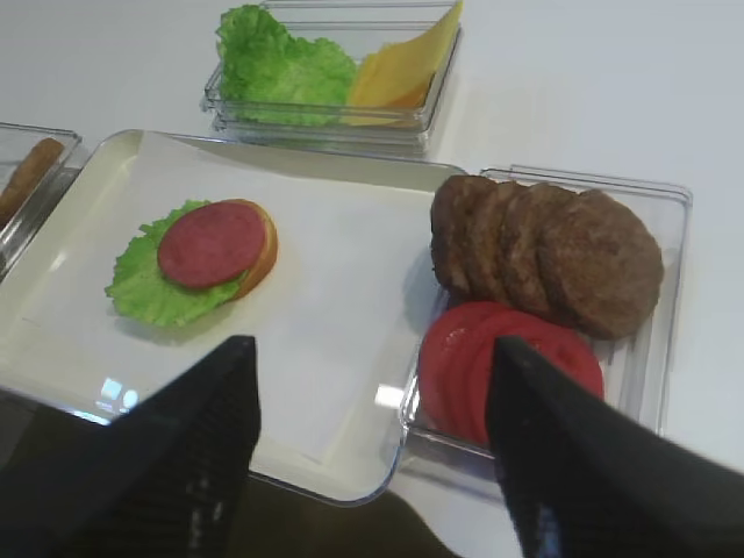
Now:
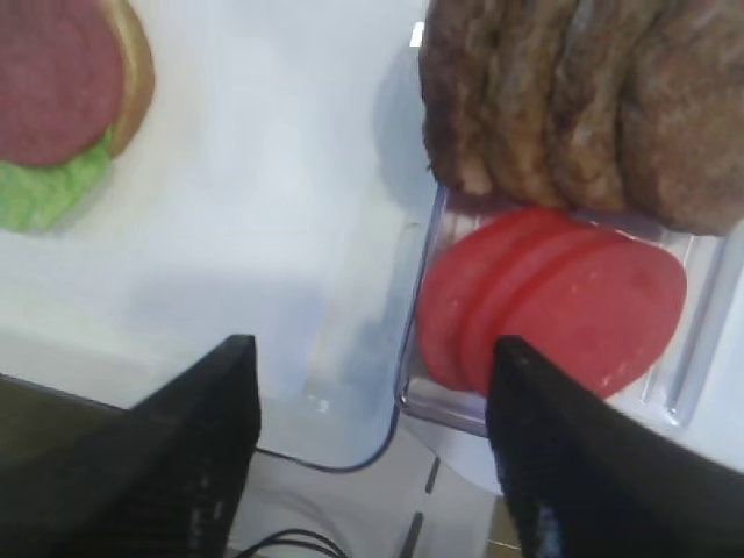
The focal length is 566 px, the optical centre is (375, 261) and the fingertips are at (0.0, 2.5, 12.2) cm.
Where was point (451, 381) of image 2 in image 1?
[440, 411]
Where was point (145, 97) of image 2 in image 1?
[269, 265]
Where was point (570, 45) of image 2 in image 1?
[507, 216]
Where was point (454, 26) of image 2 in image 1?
[448, 196]
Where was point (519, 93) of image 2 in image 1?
[481, 231]
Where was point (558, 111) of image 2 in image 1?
[503, 246]
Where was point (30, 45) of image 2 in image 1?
[217, 229]
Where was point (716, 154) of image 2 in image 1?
[599, 283]
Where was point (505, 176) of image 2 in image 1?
[475, 277]
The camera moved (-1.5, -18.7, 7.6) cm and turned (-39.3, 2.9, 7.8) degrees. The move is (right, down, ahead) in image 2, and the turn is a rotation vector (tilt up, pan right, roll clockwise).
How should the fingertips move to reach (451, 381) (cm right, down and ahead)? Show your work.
In image 1: (440, 411)
Lens distortion: small
With the camera's turn undone = (440, 411) rotated by (39.3, -2.9, -7.8) degrees = (406, -4)
Parallax in y = -4 - 381 = -385 px
Pixels from centre = -4 - 261 = -265 px
Depth = (focal length * move down - pixels from centre * move ahead) / parallax = (566 * (-18.7) - (-265) * 7.6) / (-385) = (-10584.2 - (-2014)) / (-385) = -8570.2 / (-385) = 22.3 cm
Right of the camera = (x - centre x) * depth / focal length = (451 - 375) * 22.3 / 566 = 3.0 cm
Down from the camera = (y - centre y) * depth / focal length = (381 - 261) * 22.3 / 566 = 4.7 cm
From the fingertips = (right, down, depth) - fingertips = (3.0, 4.7, 22.3) - (0.0, 2.5, 12.2) = (3.0, 2.2, 10.1) cm
Between the fingers? no
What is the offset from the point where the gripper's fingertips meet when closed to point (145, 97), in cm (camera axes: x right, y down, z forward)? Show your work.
In image 1: (269, 265)
Lens distortion: small
With the camera's turn undone = (269, 265) rotated by (39.3, -2.9, -7.8) degrees = (174, -173)
Parallax in y = -173 - 97 = -270 px
Pixels from centre = -173 - 261 = -434 px
Depth = (focal length * move down - pixels from centre * move ahead) / parallax = (566 * (-18.7) - (-434) * 7.6) / (-270) = (-10584.2 - (-3298.4)) / (-270) = -7285.8 / (-270) = 27.0 cm
Right of the camera ~ -10.8 cm
Down from the camera ~ -7.8 cm
From the fingertips = (right, down, depth) - fingertips = (-10.8, -7.8, 27.0) - (0.0, 2.5, 12.2) = (-10.8, -10.3, 14.8) cm
Between the fingers? no
